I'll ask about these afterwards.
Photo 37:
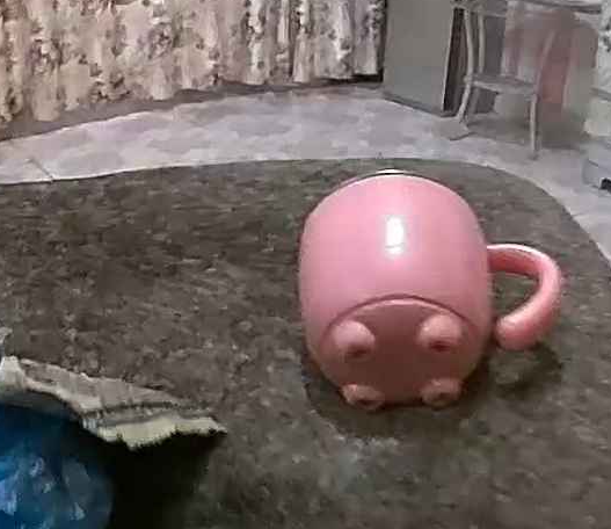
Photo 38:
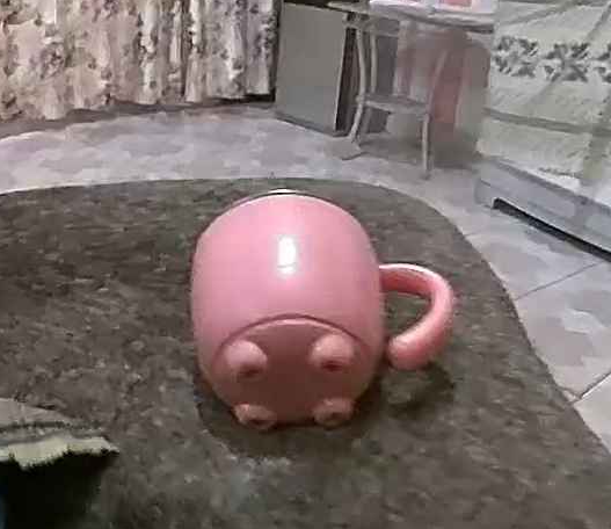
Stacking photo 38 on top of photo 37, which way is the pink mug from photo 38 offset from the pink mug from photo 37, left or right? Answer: left
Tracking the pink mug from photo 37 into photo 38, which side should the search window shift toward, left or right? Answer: left
